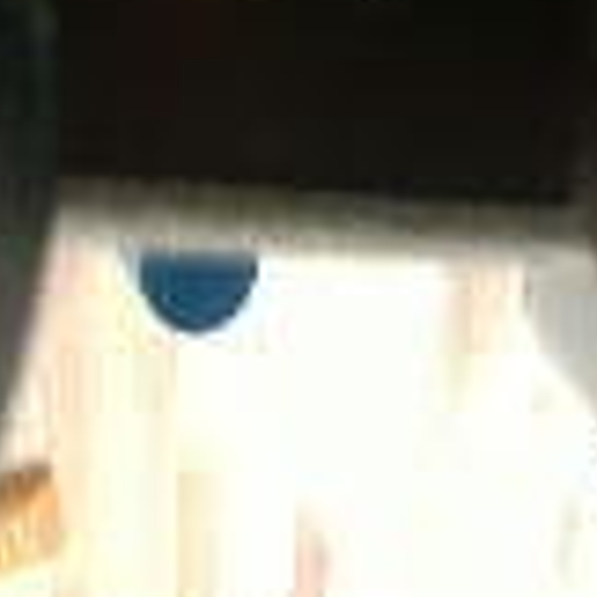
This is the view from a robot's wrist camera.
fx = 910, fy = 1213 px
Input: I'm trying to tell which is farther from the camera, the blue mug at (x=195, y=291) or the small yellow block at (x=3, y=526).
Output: The small yellow block
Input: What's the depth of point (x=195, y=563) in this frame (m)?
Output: 0.776 m
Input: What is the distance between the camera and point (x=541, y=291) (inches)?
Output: 27.9 in
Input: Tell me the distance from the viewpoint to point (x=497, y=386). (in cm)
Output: 76.0 cm
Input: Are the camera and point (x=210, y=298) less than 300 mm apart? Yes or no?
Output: No
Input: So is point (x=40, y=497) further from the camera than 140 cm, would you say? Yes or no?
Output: No
